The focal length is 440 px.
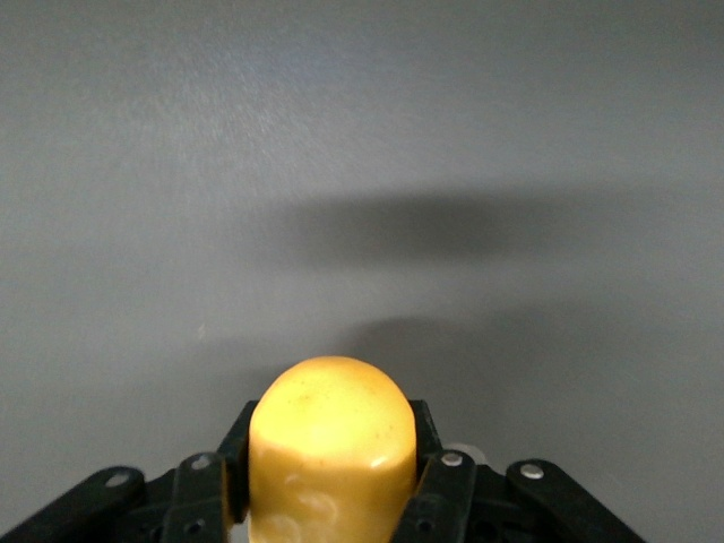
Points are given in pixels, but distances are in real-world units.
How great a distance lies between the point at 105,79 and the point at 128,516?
0.490 ft

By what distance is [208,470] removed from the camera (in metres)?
0.11

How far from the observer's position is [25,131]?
0.17 meters

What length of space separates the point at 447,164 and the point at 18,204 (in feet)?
0.56

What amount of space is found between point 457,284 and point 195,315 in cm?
10.9

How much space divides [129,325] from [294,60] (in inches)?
4.94

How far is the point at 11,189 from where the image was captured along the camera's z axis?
0.17 metres

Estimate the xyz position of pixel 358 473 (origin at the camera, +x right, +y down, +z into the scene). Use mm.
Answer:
(-2, 50, 111)

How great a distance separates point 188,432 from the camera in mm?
192

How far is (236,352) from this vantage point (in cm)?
18.5

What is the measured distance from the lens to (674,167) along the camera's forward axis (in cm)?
17.1

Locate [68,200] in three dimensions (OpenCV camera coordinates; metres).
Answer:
(-0.117, -0.030, 0.171)

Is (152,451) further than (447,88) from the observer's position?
Yes

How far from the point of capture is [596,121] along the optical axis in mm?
167

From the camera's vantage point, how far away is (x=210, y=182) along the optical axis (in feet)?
0.56

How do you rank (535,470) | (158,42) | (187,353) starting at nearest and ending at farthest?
1. (535,470)
2. (158,42)
3. (187,353)

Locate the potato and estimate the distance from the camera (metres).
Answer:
[330,436], 0.113 metres

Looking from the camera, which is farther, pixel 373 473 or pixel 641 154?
pixel 641 154
